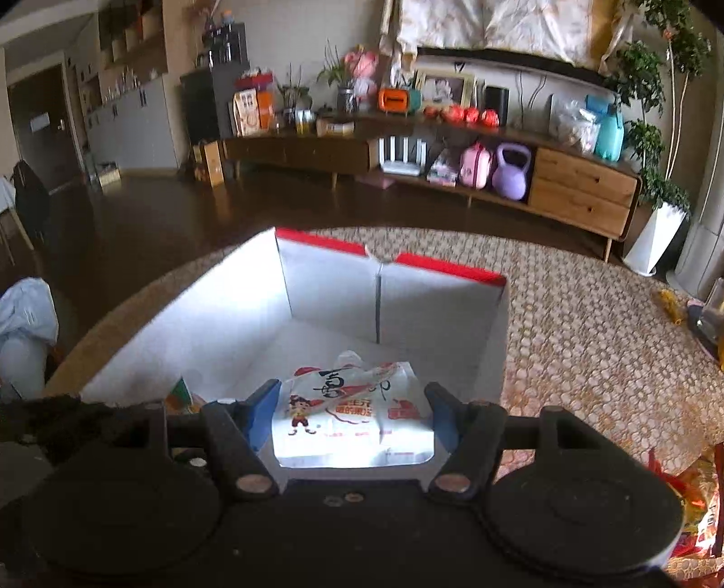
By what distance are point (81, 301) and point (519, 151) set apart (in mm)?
2212

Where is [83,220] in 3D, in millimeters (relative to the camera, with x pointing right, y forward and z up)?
(-2356, 2158, 765)

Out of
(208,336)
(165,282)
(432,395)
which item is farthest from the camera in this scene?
(165,282)

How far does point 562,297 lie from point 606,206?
1.203m

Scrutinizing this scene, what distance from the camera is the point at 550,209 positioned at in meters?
1.297

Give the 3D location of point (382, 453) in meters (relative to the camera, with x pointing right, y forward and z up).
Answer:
(0.010, 0.114, -0.052)

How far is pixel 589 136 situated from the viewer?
3.435ft

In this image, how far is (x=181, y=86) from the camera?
2.052 m

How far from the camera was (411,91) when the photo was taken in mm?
1421

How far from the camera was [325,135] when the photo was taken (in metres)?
1.701

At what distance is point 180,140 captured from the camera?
2.338 meters

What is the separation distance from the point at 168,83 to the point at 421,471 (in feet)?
10.010

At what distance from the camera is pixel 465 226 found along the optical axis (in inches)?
58.71

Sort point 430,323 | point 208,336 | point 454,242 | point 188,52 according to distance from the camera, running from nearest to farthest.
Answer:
point 208,336 → point 430,323 → point 454,242 → point 188,52

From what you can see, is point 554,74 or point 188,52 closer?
point 554,74

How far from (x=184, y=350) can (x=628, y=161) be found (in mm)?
1783

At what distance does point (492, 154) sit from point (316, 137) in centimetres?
95.1

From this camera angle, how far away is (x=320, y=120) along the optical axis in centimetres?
165.9

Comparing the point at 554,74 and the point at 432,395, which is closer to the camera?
the point at 432,395

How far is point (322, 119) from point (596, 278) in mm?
1693

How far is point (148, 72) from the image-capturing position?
7.131 ft

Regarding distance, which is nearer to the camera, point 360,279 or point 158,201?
point 360,279

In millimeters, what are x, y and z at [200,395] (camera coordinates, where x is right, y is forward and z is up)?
(-127, 251, -70)
